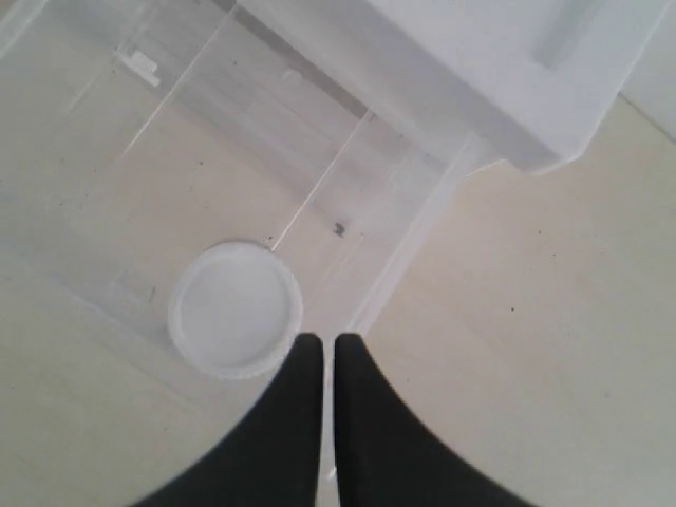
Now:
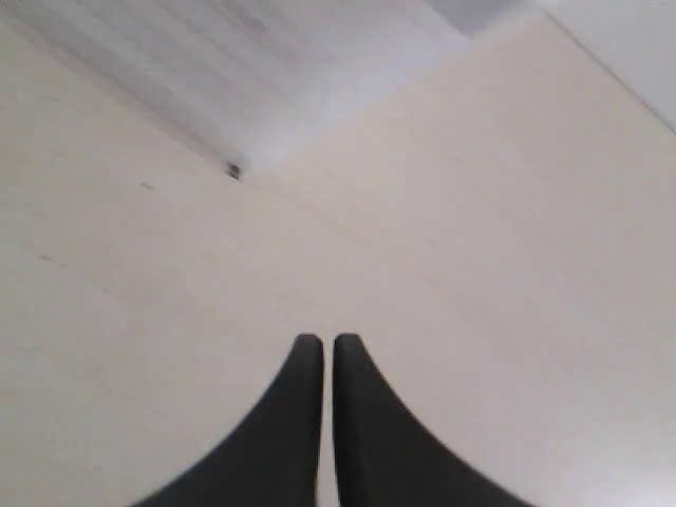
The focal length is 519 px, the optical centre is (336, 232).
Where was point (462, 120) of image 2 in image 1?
[563, 207]
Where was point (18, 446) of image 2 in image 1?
[171, 441]
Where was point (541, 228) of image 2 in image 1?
[636, 314]
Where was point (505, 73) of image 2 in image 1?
[609, 166]
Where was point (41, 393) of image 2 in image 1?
[193, 401]
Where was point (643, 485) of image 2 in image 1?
out of view
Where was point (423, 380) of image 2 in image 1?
[507, 443]
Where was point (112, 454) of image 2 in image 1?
hidden
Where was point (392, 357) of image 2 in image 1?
[480, 417]
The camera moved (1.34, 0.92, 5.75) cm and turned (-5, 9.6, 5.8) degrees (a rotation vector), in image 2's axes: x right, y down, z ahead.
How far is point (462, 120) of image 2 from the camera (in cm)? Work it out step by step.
Same point in image 1: (563, 207)
Lens distortion: small
Corrected for the turn = (563, 207) rotated by (5, -9.6, -5.8) degrees = (462, 146)
Disparity in y = 146 - 120 = 26 px
Pixels from centre = 146 - 232 = -86 px
Depth = (focal length * move down - pixels from centre * move ahead) / disparity = (519 * 0.92 - (-86) * 5.75) / 26 = (477.48 - (-494.5)) / 26 = 971.98 / 26 = 37.4 cm
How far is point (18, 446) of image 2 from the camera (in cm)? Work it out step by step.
Same point in image 1: (171, 441)
Lens distortion: small
Corrected for the turn = (171, 441) rotated by (5, -9.6, -5.8) degrees = (98, 422)
Disparity in x = 98 - 18 = 80 px
Pixels from centre = 98 - 336 = -238 px
Depth = (focal length * move right - pixels from centre * move ahead) / disparity = (519 * 1.34 - (-238) * 5.75) / 80 = (695.46 - (-1368.5)) / 80 = 2063.96 / 80 = 25.8 cm
